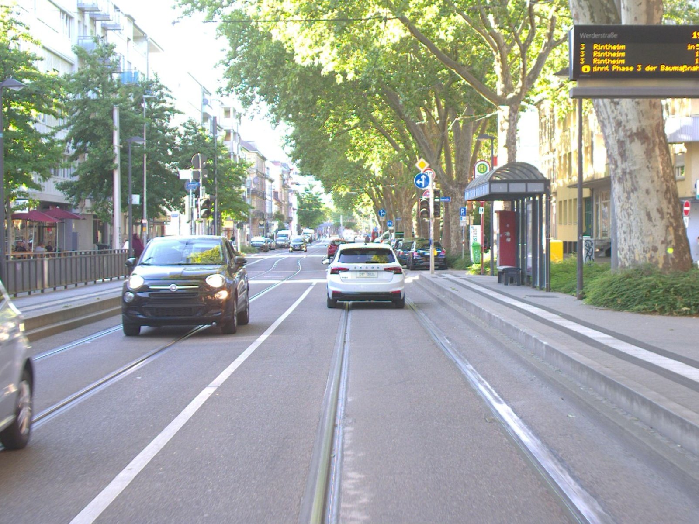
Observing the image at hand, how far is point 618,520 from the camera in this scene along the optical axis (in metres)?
8.15

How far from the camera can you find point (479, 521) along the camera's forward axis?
815 centimetres

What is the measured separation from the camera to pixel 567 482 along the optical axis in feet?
30.9

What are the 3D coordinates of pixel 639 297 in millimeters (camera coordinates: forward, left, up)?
(24586, -4772, -578)

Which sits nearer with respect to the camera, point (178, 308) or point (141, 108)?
point (178, 308)

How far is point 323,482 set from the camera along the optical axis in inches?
369

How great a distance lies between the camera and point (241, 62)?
78.1 m

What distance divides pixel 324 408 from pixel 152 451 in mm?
3135

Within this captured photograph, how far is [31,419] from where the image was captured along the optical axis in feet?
35.0

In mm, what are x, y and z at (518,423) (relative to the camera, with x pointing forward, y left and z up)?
(12361, -1398, -1327)

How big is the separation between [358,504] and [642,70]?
350 inches

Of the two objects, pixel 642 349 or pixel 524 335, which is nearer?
pixel 642 349

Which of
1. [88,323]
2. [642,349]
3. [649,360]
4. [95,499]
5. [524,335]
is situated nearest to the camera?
[95,499]

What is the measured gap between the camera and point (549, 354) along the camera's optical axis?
692 inches

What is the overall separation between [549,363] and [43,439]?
6813 millimetres

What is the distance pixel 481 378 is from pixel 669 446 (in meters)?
6.75

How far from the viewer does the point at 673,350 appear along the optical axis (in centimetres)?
1600

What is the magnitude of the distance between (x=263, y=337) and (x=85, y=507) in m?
14.3

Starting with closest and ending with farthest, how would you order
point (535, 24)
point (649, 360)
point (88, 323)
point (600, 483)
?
point (600, 483) → point (649, 360) → point (88, 323) → point (535, 24)

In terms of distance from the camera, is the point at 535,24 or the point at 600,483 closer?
the point at 600,483

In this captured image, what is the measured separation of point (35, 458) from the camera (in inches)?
417

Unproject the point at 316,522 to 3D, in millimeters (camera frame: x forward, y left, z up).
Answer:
(8204, 181, -1417)

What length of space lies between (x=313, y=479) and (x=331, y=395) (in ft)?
16.0
